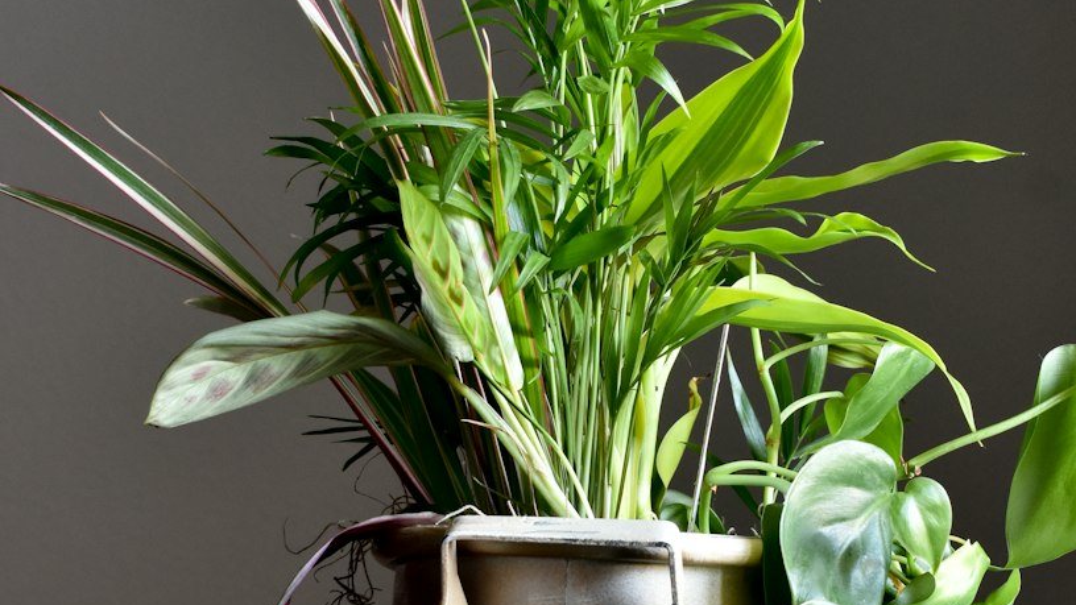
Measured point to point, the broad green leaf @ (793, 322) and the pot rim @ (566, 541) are 0.131 m apart.
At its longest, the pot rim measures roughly 0.125 m.
